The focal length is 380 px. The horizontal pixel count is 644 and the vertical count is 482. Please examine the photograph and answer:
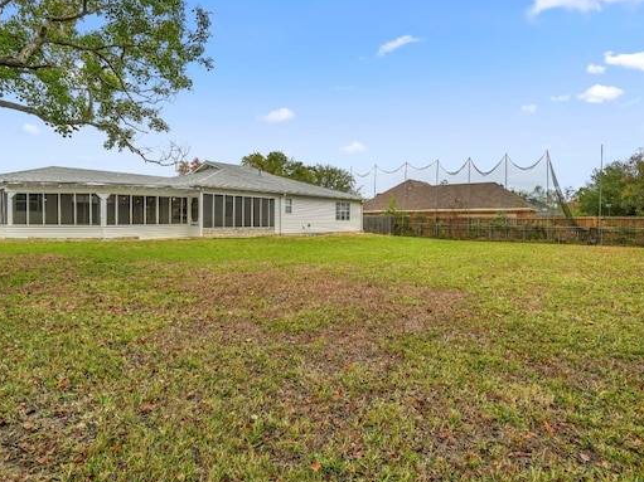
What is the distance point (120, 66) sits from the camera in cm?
792

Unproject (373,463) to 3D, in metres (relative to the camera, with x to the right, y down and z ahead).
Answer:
(0.28, 1.19, 2.00)

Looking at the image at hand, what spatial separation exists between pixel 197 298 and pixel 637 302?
6478 millimetres

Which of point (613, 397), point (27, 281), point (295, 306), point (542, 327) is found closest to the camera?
point (613, 397)

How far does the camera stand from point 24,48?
6.59 metres

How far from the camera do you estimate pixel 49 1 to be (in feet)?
23.0

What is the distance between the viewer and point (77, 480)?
1.87 meters

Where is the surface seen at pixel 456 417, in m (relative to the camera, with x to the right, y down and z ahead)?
(0.88, 1.15, 2.44)

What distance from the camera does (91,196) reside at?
50.4 ft

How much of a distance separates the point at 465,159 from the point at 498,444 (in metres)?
23.8

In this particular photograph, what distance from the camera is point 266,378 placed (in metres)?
3.03

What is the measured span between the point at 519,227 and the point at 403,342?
17.6 m

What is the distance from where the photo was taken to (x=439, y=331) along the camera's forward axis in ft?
13.7

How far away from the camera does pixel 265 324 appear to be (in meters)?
4.43

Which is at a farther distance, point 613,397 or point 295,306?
point 295,306

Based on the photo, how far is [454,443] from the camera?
218cm

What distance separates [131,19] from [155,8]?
1.68 ft

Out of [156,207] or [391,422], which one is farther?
[156,207]

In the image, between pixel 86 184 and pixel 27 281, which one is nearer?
pixel 27 281

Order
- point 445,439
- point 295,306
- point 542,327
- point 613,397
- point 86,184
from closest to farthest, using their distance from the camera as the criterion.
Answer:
point 445,439, point 613,397, point 542,327, point 295,306, point 86,184

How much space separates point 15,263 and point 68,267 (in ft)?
4.45

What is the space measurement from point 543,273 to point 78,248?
41.9 feet

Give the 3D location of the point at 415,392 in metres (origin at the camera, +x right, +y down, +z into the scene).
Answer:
(0.70, 1.12, 2.79)
